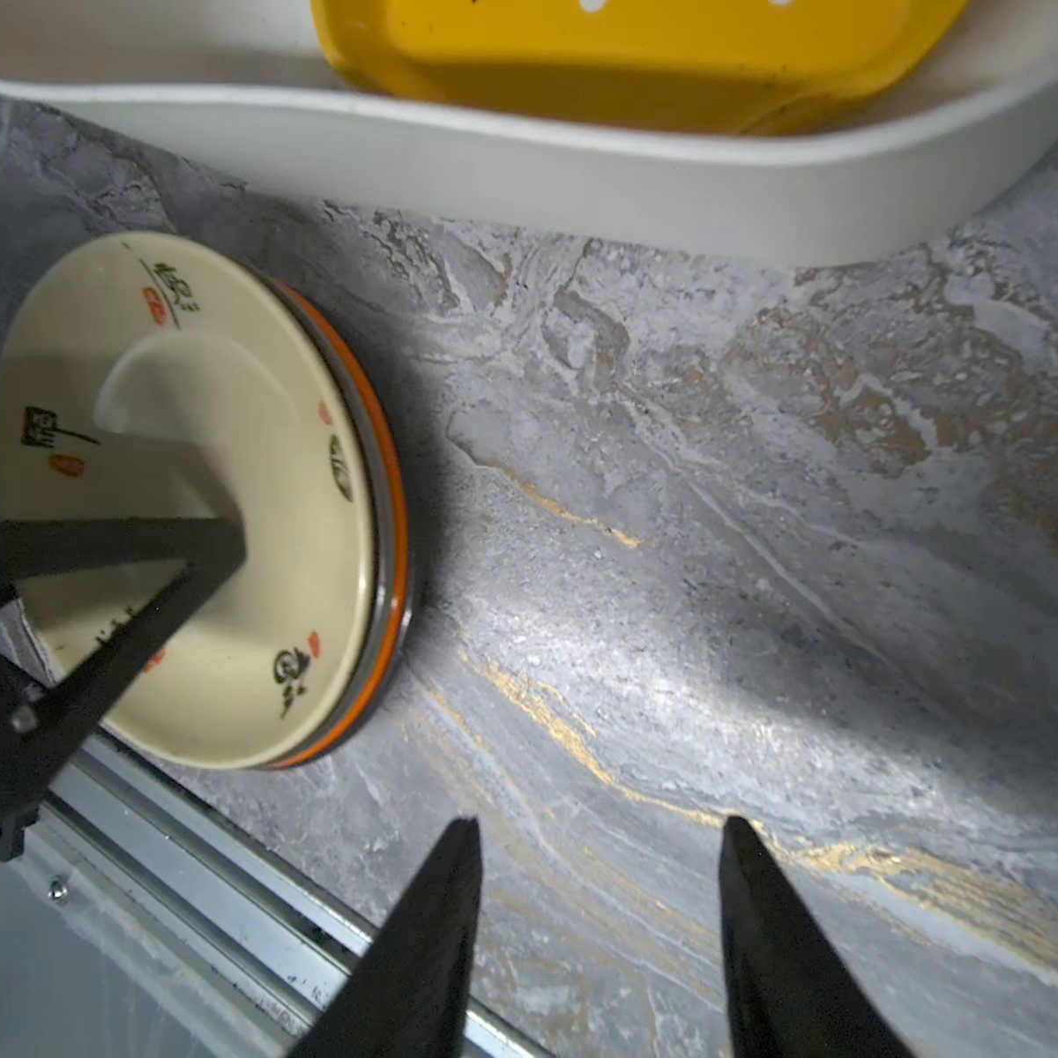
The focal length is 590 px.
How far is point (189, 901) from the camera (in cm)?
24.6
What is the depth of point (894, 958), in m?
0.143
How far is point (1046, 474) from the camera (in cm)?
12.5
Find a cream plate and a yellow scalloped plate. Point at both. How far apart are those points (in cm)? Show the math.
Cream plate: pixel (171, 409), depth ≈ 20.2 cm
Yellow scalloped plate: pixel (759, 68), depth ≈ 12.8 cm
Gap across the image ≈ 18.8 cm
Depth gap = 20.2 − 12.8 = 7.4 cm
Straight-line distance = √(gap across the image² + depth gap²) = √(18.8² + 7.4²) = 20.2 cm
